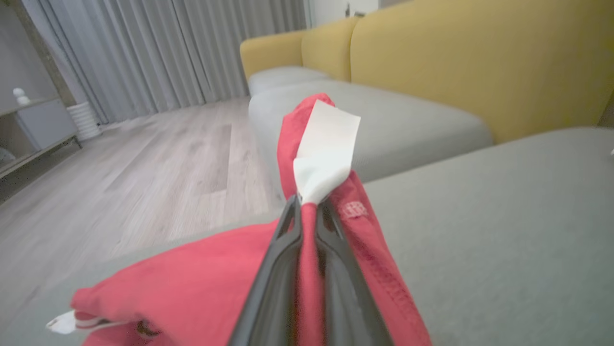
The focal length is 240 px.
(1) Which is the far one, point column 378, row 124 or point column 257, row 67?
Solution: point column 257, row 67
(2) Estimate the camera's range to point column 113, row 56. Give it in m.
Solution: 2.67
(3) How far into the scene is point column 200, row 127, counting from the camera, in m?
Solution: 2.16
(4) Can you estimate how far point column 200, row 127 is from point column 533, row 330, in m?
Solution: 2.39
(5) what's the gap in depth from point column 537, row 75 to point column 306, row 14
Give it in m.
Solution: 2.41
